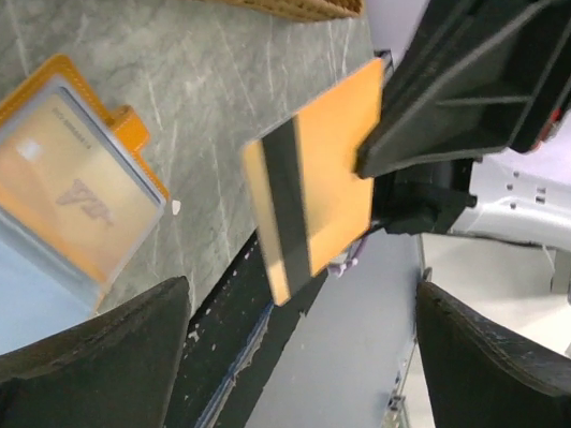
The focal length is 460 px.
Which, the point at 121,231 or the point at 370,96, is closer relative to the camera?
the point at 370,96

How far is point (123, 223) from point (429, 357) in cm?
19.1

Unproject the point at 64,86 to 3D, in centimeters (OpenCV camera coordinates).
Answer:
(-10.3, -6.0, 22.7)

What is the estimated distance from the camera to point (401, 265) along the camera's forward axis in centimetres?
80.1

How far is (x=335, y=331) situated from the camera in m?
0.56

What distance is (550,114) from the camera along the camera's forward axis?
0.18 metres

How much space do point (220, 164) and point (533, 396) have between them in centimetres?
30.9

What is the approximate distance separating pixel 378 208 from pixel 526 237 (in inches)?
5.59

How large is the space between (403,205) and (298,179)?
307 mm

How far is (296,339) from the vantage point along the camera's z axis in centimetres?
47.1

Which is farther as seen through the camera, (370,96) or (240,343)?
(240,343)

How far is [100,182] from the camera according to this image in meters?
0.25

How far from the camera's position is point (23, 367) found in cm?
7.9

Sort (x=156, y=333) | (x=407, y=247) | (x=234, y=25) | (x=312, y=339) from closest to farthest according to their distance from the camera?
(x=156, y=333) → (x=234, y=25) → (x=312, y=339) → (x=407, y=247)

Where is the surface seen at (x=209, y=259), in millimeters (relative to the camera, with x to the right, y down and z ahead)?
(-55, 34, 348)

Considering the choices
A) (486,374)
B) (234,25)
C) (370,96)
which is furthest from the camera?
(234,25)

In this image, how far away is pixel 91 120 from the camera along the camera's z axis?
23.9cm

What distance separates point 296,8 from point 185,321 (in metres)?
0.30

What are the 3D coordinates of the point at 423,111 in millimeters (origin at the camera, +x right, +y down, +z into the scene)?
(48, -35, 157)

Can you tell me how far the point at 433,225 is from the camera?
42.2 cm

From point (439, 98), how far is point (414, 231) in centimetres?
29.7

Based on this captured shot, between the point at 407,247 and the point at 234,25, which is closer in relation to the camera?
the point at 234,25

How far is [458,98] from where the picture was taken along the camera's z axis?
166mm
